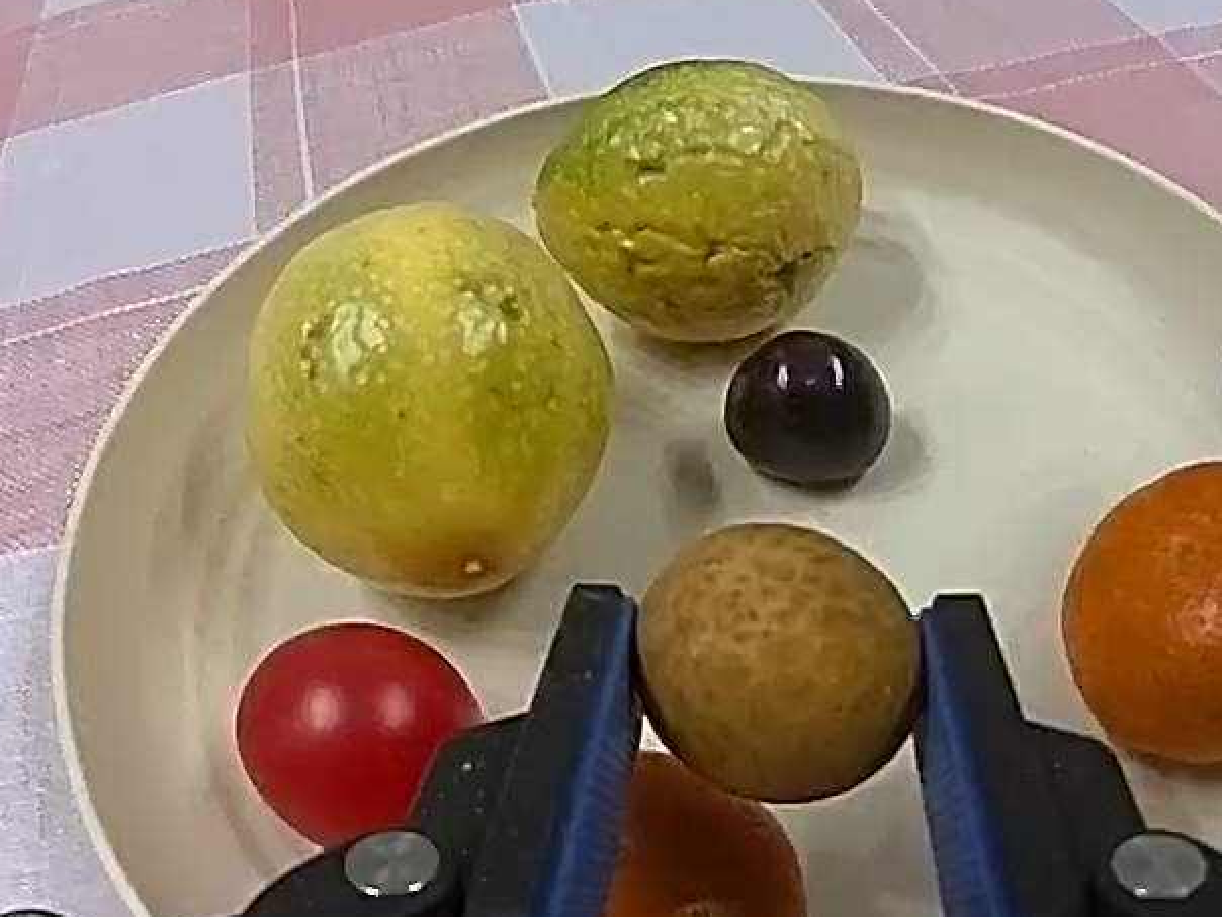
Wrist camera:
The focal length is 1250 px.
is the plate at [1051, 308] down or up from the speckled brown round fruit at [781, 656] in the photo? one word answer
Up.
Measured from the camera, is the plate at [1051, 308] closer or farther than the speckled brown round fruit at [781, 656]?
Farther.
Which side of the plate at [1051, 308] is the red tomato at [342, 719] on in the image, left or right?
Left.
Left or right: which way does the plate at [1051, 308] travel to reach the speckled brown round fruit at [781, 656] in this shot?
Left.
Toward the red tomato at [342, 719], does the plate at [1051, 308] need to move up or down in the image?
Down.
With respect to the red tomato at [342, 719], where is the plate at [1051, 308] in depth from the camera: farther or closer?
Farther.
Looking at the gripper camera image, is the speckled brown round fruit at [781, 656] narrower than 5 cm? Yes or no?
Yes.
